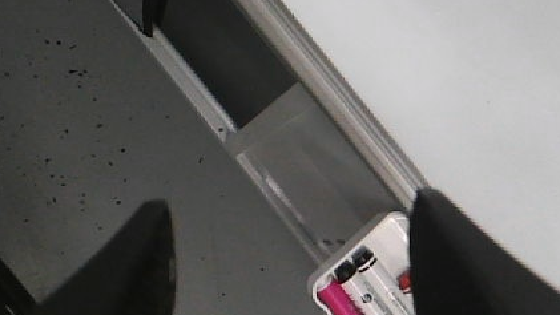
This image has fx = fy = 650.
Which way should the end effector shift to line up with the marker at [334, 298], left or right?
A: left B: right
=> B
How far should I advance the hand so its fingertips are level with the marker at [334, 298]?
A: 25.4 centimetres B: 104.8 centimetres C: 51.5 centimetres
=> A
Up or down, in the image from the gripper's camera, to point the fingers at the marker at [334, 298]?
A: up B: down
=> B
